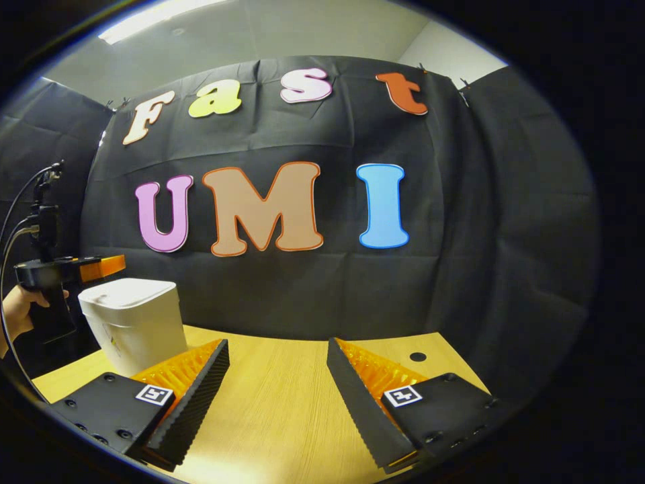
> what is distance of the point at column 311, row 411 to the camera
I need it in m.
0.353
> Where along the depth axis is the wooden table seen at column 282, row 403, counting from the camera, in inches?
14.6
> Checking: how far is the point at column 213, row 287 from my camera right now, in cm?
70.7
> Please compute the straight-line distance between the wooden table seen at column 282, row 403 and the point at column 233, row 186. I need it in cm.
74.2
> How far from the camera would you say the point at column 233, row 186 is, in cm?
68.3
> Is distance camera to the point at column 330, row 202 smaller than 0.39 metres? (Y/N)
N
